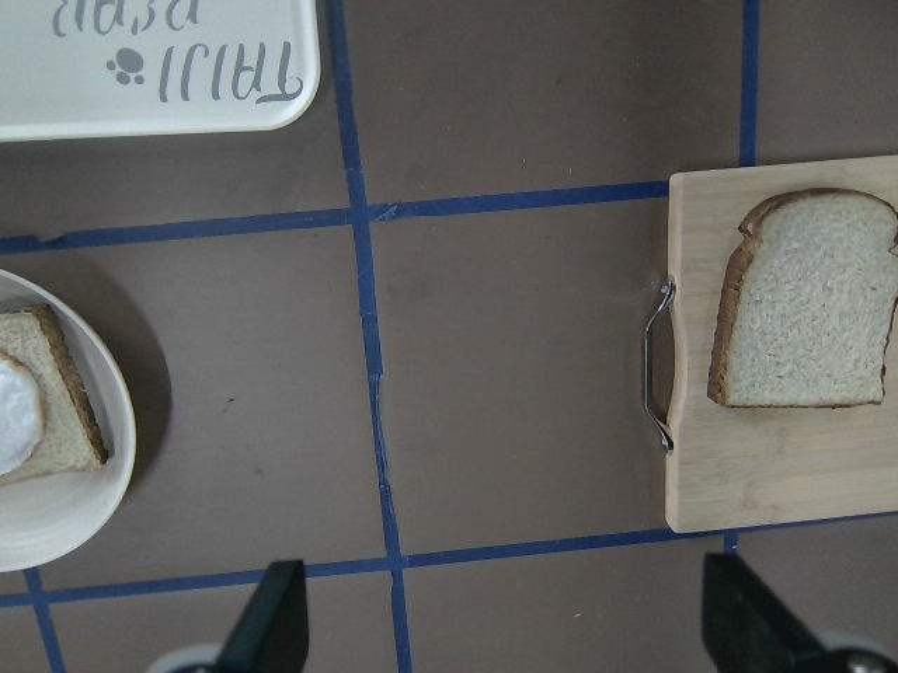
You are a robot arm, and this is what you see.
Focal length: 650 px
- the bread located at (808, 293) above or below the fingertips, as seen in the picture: Above.
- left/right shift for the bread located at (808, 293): 20 cm right.
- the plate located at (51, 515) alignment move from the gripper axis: 27 cm left and 9 cm down.
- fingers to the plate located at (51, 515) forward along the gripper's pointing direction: 25 cm.
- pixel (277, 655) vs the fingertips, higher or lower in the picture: Lower.
